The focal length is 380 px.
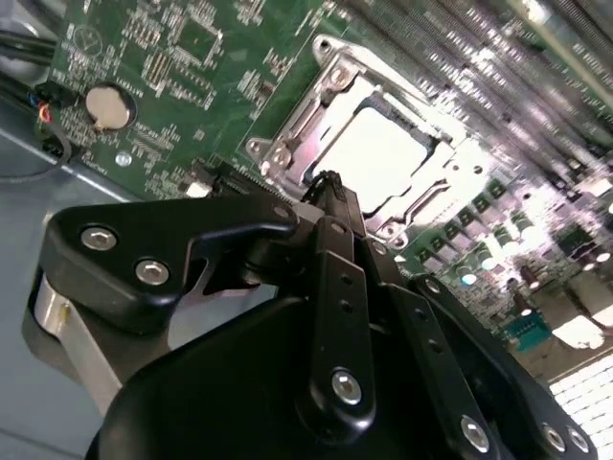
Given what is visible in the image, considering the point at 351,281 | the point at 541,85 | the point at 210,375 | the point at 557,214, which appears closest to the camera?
the point at 210,375

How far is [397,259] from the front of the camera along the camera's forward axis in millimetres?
222

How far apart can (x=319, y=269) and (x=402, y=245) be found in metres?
0.13

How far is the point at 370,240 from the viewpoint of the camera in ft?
0.43

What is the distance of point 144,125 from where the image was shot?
0.610 feet

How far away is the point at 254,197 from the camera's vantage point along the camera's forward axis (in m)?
0.12

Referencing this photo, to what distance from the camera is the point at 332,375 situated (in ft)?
0.22

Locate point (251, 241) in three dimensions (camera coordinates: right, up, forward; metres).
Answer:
(-0.015, -0.004, 0.107)

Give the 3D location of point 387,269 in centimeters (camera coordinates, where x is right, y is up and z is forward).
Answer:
(2.5, -1.3, 11.7)

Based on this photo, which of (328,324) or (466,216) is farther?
(466,216)

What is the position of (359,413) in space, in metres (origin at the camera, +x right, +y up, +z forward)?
(0.009, -0.031, 0.062)

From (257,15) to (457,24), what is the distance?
0.08 meters

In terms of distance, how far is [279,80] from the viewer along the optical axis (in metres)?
0.17

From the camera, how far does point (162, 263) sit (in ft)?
0.25

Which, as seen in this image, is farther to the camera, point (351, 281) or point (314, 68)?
point (314, 68)

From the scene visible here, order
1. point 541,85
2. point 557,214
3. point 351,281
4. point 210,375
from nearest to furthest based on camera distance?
point 210,375 < point 351,281 < point 541,85 < point 557,214

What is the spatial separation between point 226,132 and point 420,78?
9.3cm

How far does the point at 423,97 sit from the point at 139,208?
0.13m

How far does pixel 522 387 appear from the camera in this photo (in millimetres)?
90

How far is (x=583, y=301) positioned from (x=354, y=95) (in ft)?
0.56

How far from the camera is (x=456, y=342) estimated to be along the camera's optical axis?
0.10 meters

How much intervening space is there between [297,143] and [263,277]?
0.09 meters

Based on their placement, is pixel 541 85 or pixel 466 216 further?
pixel 466 216
